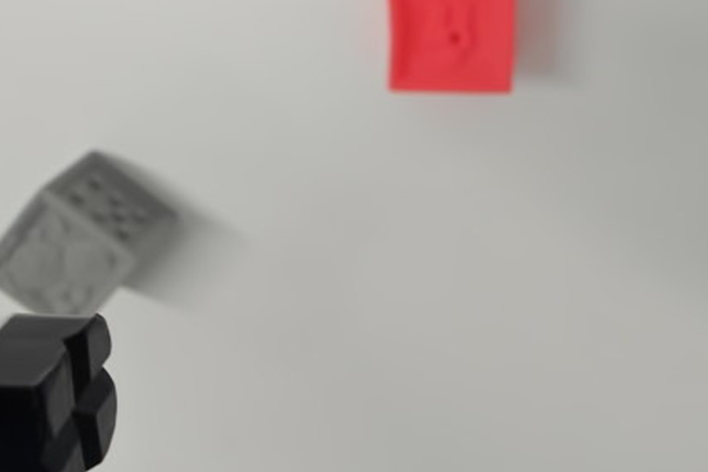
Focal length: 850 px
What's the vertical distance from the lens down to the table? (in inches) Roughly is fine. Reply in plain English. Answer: The lens's height over the table is 16in.
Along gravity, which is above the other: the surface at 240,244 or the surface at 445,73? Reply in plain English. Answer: Of the surface at 240,244 and the surface at 445,73, the surface at 445,73 is higher.
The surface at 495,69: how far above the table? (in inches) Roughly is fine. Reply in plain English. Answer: Measured up from the table, the surface at 495,69 is at 2in.
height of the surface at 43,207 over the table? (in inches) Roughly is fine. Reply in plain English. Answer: Relative to the table, the height of the surface at 43,207 is 2in.
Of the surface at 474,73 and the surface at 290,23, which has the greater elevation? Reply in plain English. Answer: Of the surface at 474,73 and the surface at 290,23, the surface at 474,73 is higher.
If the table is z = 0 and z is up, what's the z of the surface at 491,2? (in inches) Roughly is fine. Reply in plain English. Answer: Relative to the table, the height of the surface at 491,2 is 2in.
